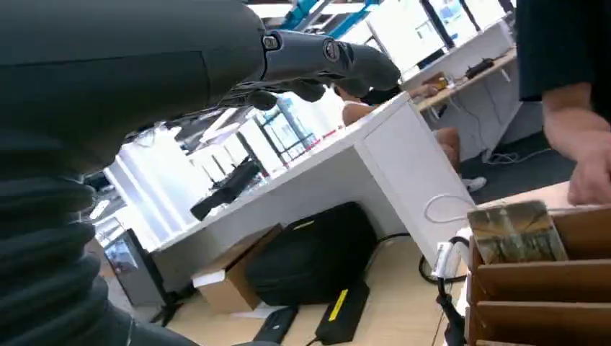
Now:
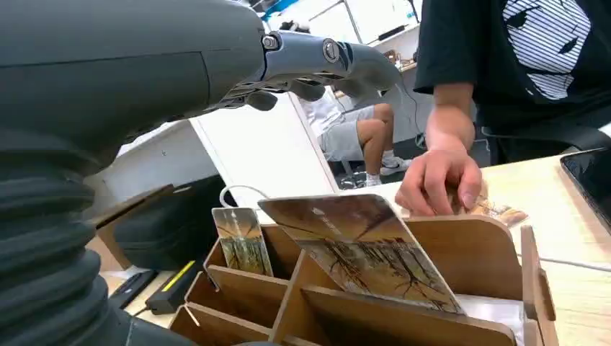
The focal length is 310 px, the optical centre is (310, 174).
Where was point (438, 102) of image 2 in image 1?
[552, 107]
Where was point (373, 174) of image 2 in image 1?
hidden
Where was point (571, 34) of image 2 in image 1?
out of view
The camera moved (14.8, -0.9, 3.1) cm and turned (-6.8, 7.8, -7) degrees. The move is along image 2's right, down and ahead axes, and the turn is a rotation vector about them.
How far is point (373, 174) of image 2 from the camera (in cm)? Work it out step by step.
Same point in image 1: hidden, so can't triangulate
Depth ≈ 175.0 cm
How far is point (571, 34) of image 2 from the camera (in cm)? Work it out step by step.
Same point in image 1: out of view, so can't triangulate
Depth ≈ 52.3 cm
